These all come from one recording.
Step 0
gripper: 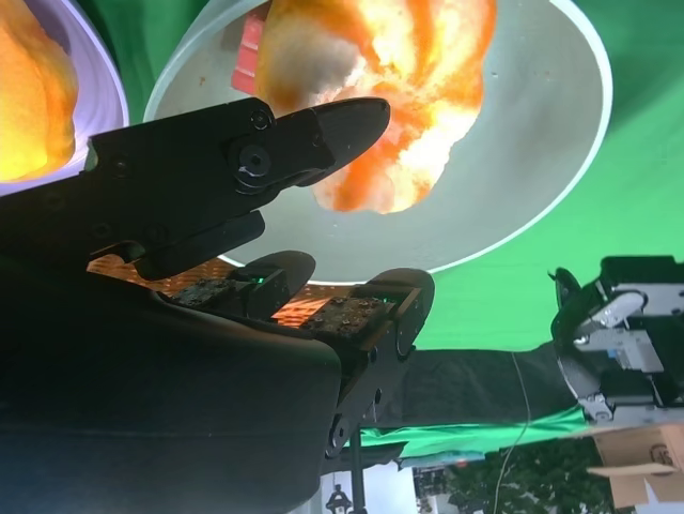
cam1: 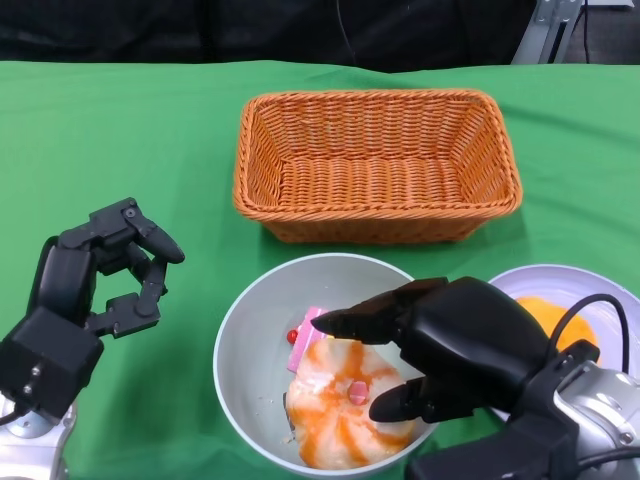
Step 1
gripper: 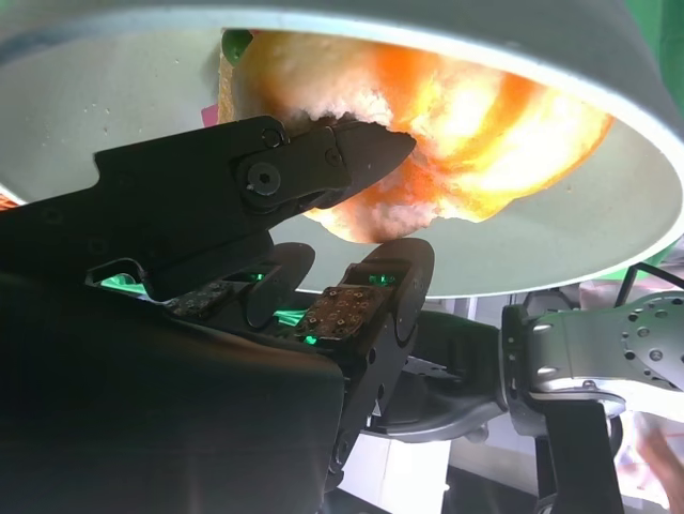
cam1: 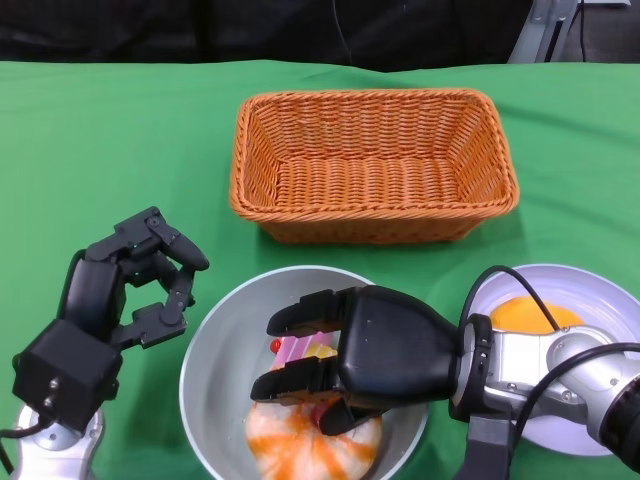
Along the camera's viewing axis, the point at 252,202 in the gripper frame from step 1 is three inches out.
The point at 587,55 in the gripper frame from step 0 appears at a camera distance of seven inches.
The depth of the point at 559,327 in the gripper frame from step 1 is ten inches.
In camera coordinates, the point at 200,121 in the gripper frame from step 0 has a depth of three inches.
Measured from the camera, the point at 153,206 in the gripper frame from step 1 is three inches away.
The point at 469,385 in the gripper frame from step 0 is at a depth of thirty-nine inches.
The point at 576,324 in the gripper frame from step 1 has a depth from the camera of ten inches.
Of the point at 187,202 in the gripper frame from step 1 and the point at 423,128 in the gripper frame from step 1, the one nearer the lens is the point at 187,202 in the gripper frame from step 1.
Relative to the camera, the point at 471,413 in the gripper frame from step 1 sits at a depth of ten inches.
